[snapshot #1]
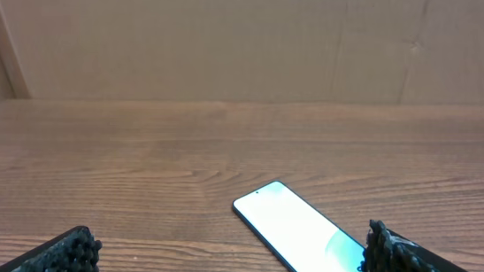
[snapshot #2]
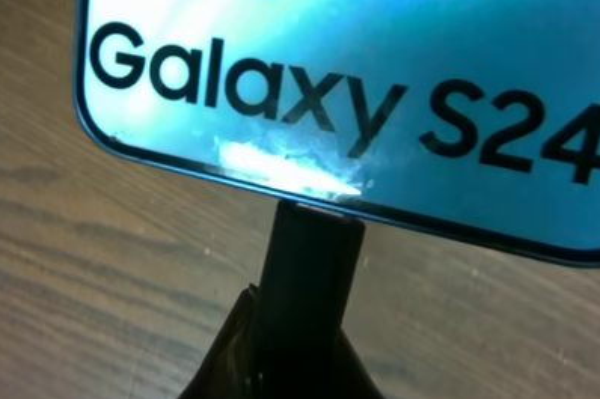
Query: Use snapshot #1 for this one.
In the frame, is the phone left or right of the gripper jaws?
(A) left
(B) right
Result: B
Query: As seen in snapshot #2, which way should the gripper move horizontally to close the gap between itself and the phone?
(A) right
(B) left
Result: A
